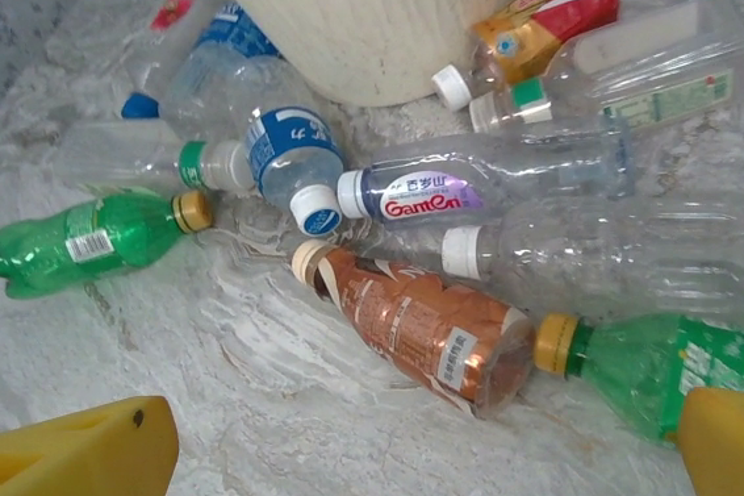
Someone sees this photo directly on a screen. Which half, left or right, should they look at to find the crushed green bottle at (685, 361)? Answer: Right.
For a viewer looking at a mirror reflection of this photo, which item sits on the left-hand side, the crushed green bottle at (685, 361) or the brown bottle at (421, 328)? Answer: The crushed green bottle.
